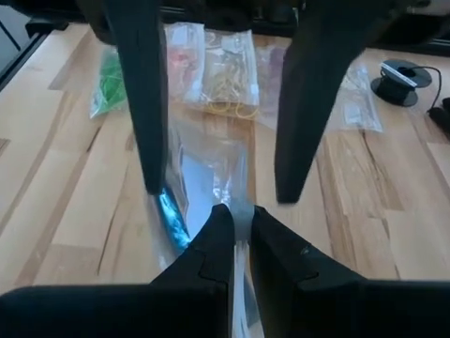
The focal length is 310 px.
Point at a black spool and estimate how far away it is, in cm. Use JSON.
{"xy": [391, 88], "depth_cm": 42.2}
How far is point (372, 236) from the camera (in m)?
0.289
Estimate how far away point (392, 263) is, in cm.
27.3
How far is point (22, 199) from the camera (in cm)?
28.3
